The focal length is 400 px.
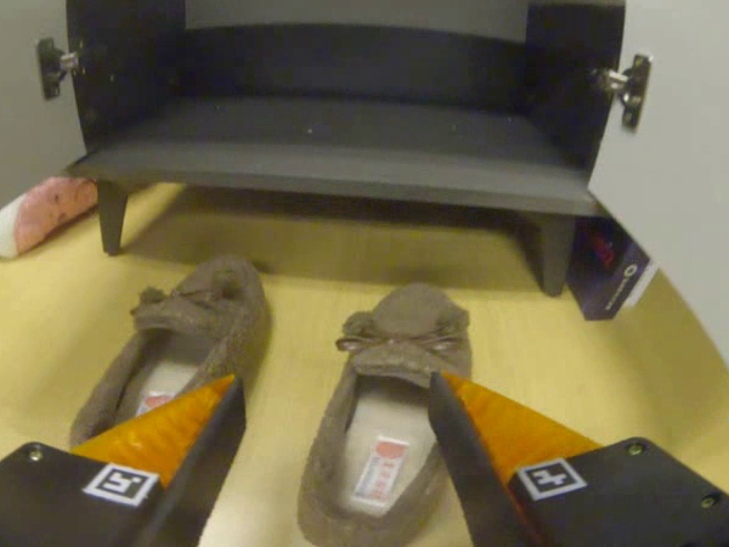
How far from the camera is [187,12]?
0.39 m

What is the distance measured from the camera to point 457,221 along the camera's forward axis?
0.45 meters

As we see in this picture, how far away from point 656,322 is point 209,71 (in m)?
0.68

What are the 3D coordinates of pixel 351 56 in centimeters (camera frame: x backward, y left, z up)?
(-45.4, 1.3, 33.2)

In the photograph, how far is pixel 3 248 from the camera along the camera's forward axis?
310 mm

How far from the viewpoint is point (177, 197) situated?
1.512ft

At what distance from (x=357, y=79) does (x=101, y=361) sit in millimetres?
496

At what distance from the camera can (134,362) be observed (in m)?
0.21

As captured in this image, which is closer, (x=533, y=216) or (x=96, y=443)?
(x=96, y=443)

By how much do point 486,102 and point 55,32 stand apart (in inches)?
21.30

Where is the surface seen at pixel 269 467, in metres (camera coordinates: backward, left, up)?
(-0.219, 0.058, -0.144)

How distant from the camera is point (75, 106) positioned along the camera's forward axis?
24.2 cm

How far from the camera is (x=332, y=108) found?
0.42 m

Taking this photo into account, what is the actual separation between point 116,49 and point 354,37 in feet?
1.02

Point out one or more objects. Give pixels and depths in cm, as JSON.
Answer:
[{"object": "shoe cabinet", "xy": [344, 152], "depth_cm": 31.3}]

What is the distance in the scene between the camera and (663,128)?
0.18 m

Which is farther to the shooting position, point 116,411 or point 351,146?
point 351,146

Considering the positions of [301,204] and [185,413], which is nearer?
[185,413]
